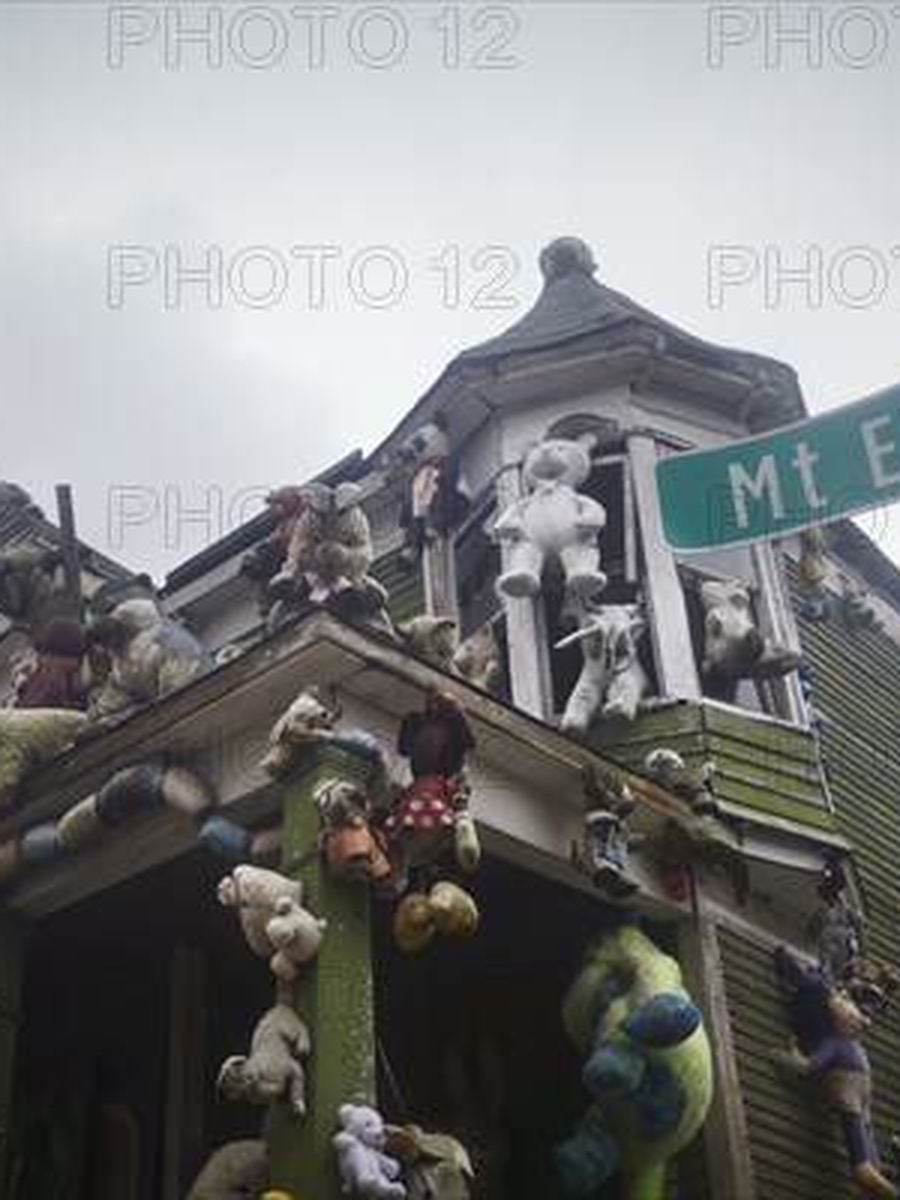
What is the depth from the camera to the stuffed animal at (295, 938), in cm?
551.2
